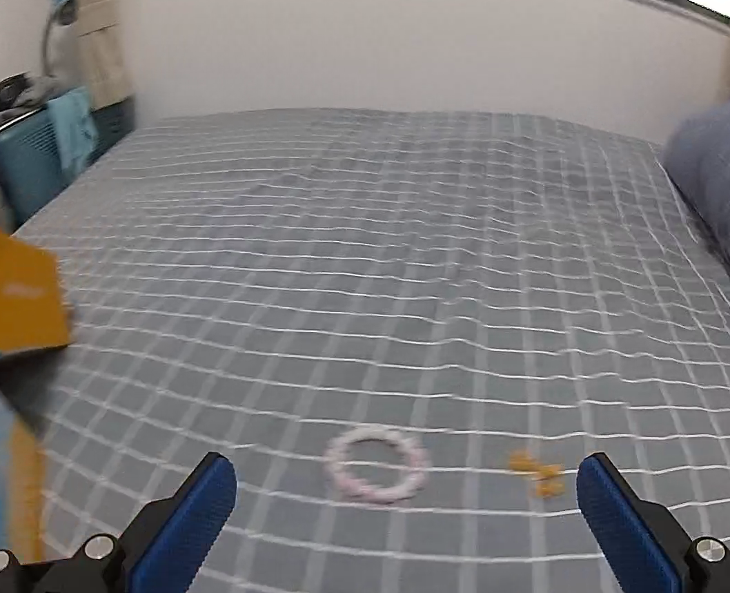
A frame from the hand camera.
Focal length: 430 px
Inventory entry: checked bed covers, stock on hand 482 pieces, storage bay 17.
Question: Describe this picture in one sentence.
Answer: A two-fingered gripper with blue pads reaches over a grey bed cover with white grid lines, where a pale pink and white ring and a small orange-yellow object are lying.

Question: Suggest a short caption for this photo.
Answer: Gripper above a checked bedspread

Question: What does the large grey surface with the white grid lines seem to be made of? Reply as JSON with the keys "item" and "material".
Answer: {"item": "grey surface with white grid lines", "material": "fabric"}

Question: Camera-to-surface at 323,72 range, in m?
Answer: Maybe 0.978 m.

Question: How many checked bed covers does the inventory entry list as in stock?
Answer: The entry lists 482 pieces in stock.

